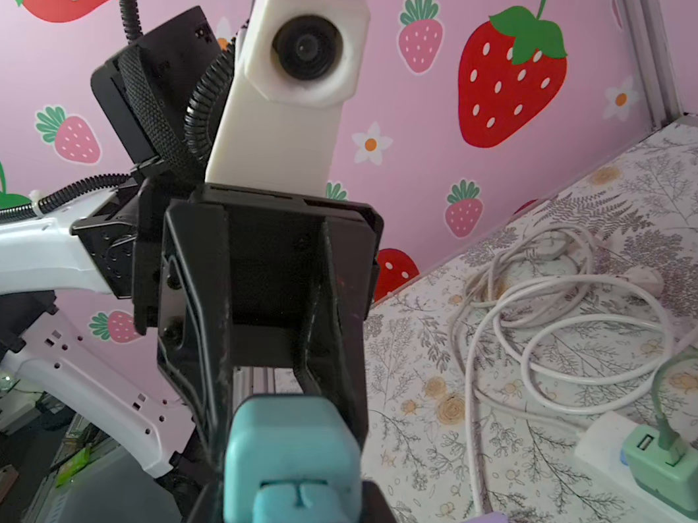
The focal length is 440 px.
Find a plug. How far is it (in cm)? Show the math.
Pixel: (671, 473)
Edges: (653, 494), (687, 444)
Span in pixels = sqrt((687 - 653)^2 + (494 - 444)^2) = 60 px
True span: about 4.3 cm
Depth = focal length * true span / span in pixels = 440 * 4.3 / 60 = 31.5 cm
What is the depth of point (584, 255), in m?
0.554
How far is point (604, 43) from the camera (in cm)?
66.0
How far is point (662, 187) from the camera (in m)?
0.570
